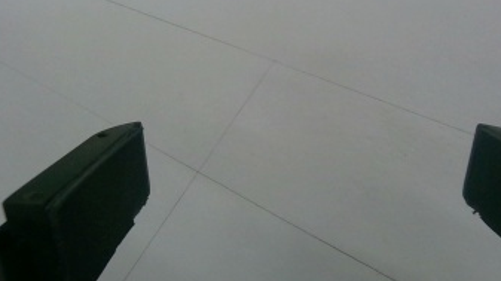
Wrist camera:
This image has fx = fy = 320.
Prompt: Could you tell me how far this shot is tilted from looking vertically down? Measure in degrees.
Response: 27

